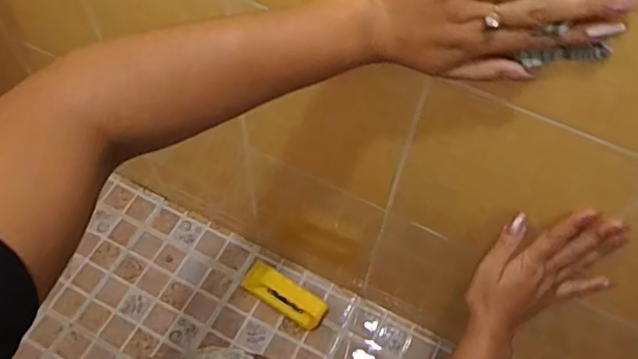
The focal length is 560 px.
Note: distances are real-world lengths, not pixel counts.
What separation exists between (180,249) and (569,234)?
27.12 inches

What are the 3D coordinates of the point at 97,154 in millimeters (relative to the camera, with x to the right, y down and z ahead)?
(-128, -15, 325)

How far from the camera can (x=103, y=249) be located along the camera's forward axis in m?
1.016

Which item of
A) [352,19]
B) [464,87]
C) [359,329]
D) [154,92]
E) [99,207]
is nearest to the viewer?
[154,92]

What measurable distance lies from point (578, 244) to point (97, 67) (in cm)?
44.2

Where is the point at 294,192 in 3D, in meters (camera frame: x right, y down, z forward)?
(-0.042, 0.022, 0.960)

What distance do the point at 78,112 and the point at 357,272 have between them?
69.7cm

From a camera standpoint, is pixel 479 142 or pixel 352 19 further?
pixel 479 142

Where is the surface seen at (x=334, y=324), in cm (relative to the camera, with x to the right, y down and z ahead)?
(2.5, 24.3, 93.8)

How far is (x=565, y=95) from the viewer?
42.0 centimetres

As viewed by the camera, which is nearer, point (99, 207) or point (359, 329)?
point (359, 329)

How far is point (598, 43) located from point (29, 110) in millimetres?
349

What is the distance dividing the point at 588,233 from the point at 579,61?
0.646ft

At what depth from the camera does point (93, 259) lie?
100.1cm

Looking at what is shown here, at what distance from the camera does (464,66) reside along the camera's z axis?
407mm

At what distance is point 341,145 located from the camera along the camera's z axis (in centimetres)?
60.7

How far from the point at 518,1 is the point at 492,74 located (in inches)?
2.50

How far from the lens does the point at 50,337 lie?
3.046ft

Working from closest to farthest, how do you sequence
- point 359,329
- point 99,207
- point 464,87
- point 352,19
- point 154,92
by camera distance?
point 154,92 < point 352,19 < point 464,87 < point 359,329 < point 99,207

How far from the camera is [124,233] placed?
3.371ft

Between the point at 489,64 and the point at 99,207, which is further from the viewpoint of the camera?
the point at 99,207

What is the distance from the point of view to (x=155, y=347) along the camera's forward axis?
926 millimetres

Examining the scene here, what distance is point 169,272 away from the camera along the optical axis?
3.253ft
